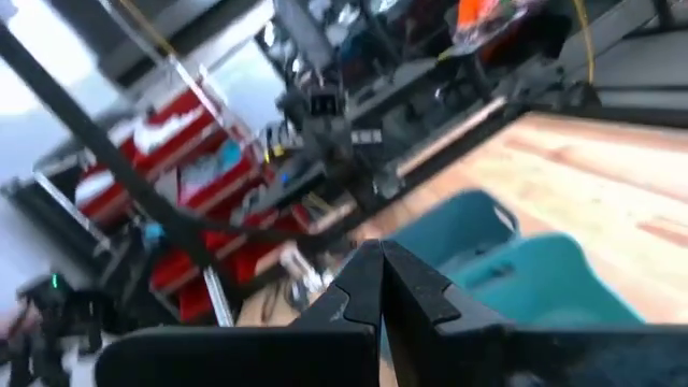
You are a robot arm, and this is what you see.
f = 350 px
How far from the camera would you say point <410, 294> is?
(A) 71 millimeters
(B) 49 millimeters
A
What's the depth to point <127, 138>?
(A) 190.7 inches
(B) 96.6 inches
B
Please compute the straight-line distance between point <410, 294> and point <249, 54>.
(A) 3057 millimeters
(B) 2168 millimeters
A
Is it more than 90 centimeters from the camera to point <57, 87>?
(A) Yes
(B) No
B
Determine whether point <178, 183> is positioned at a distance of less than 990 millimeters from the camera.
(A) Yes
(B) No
B
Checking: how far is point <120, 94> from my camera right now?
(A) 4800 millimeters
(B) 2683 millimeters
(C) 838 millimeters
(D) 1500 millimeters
B
